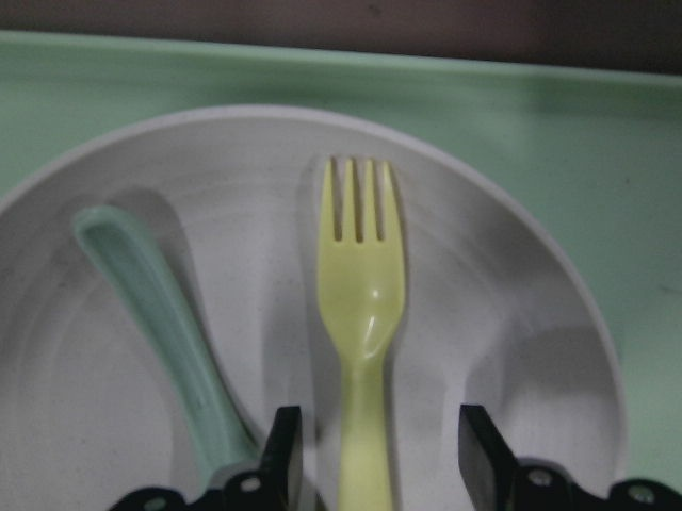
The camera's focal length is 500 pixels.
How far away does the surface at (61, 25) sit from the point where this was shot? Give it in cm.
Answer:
13.7 cm
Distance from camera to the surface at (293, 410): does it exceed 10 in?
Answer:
No
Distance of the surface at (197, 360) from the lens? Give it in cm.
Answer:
14.6 cm
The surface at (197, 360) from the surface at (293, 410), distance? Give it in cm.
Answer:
3.3 cm
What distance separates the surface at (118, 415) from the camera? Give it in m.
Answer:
0.155 m
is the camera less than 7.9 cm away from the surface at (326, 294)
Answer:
No
